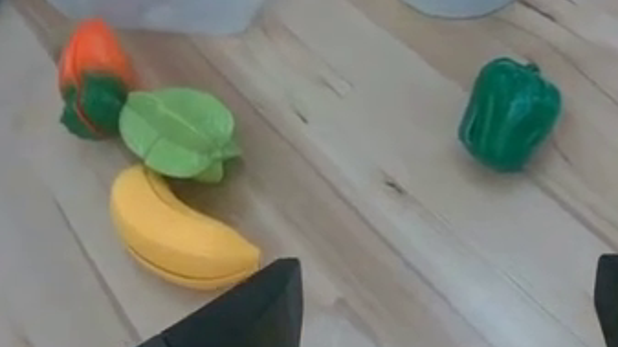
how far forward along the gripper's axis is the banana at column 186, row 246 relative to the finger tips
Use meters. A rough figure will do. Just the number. 0.16
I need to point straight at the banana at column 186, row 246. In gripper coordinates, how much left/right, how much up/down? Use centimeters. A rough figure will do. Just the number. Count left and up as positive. (11, -7)
